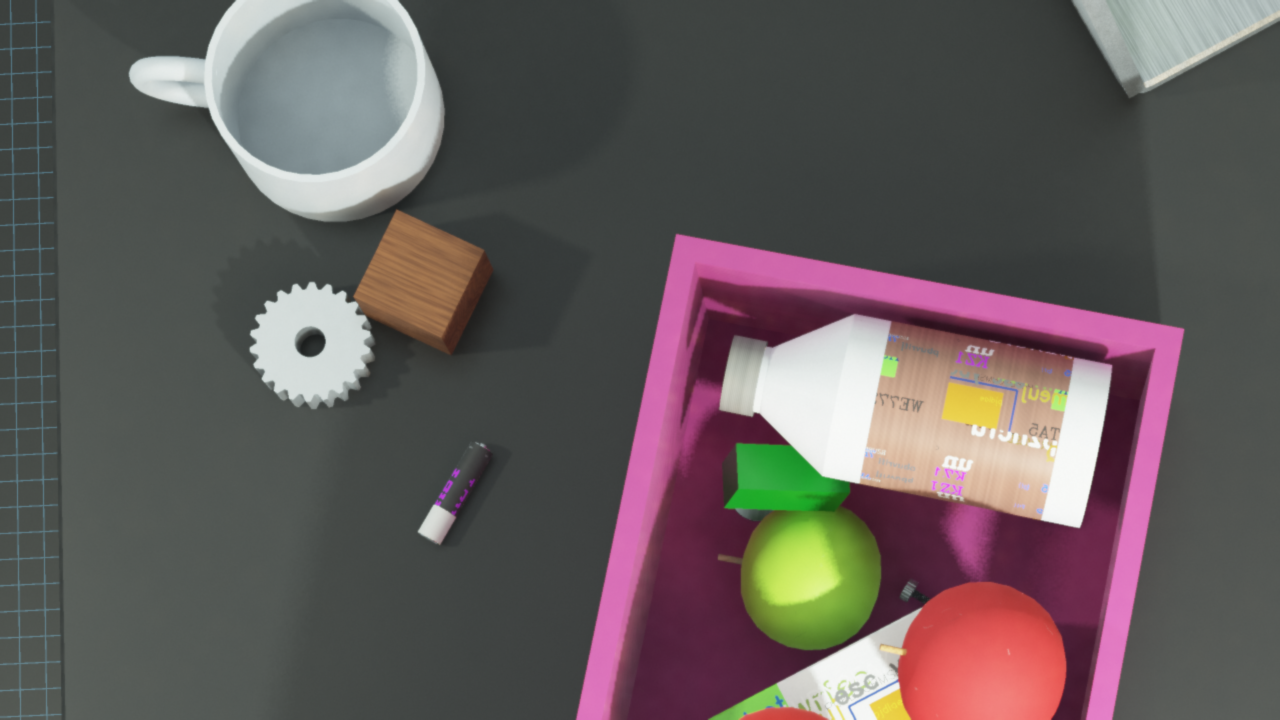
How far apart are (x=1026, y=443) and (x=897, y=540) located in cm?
13.6

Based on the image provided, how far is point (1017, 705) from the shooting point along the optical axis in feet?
5.460

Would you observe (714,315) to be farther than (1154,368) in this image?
Yes

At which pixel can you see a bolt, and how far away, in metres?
(913, 592), 1.809 metres

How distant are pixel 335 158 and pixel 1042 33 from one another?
301 mm

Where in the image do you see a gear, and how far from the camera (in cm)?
(301, 324), 183.5 cm

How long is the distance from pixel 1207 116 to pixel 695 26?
21.7 cm

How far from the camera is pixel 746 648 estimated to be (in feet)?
5.956

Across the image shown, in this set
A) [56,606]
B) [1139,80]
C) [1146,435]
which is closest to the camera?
[1146,435]

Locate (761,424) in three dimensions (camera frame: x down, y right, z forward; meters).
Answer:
(0.027, 0.050, 1.832)

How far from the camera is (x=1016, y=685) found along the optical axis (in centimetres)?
166.2

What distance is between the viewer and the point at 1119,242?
184.0cm

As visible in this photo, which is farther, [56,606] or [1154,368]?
[56,606]

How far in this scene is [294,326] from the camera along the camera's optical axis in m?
1.835

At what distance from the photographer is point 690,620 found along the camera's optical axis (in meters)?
1.819

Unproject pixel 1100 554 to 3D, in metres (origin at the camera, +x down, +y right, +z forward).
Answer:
(0.080, 0.188, 1.814)

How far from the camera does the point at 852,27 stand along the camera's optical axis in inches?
73.35

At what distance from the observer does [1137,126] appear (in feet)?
6.063

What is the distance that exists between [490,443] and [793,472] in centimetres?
15.2
